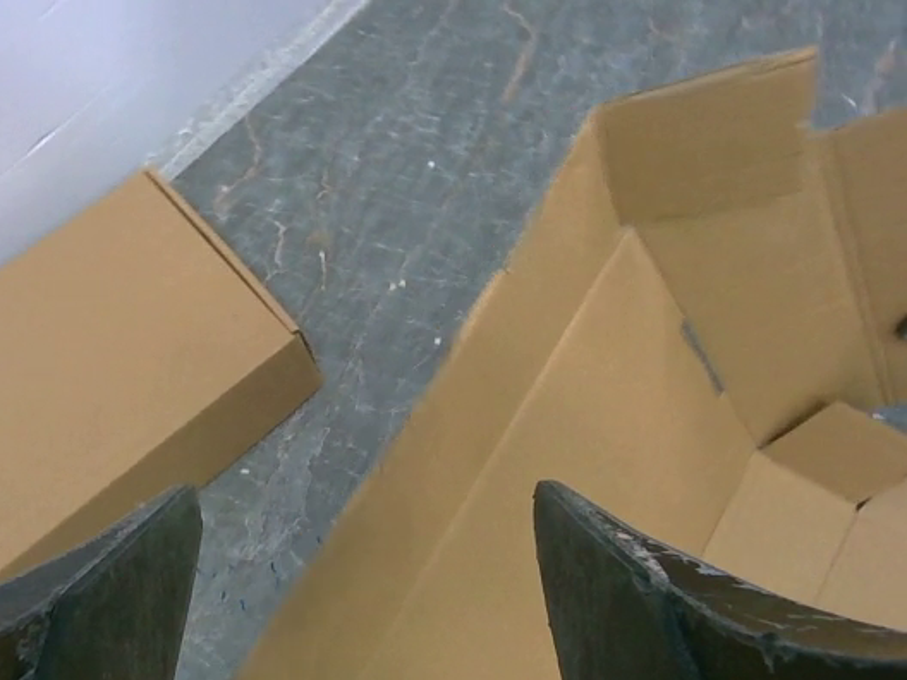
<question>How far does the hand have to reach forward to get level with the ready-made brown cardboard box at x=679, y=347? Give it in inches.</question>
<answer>4.7</answer>
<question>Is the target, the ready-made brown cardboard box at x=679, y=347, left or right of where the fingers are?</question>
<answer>right</answer>
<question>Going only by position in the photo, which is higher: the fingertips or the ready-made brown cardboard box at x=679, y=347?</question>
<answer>the ready-made brown cardboard box at x=679, y=347</answer>
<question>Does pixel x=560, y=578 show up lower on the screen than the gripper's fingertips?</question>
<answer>yes</answer>
